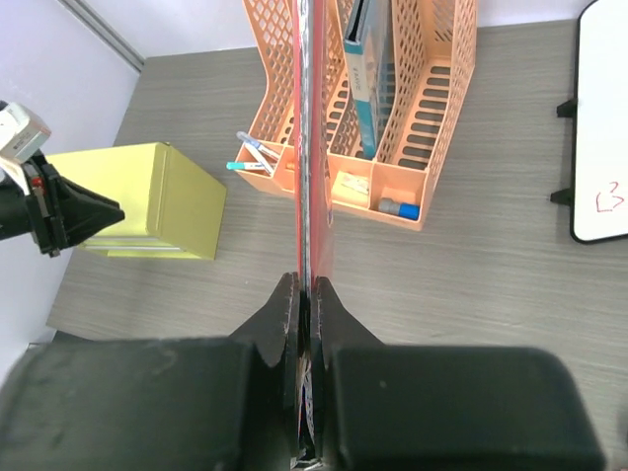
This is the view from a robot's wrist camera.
Estimate how far from the lens the folder seen at (x=305, y=147) is. [cm] A rough figure will do. Format: JSON Answer: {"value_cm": 10}
Estimate how far from the lens the rack seen at (x=422, y=99) is. [cm] A rough figure will do. Format: JSON Answer: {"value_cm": 68}
Estimate how far from the lens the blue book seen at (x=367, y=68) is. [cm] A rough figure will do. Format: JSON Answer: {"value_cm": 41}
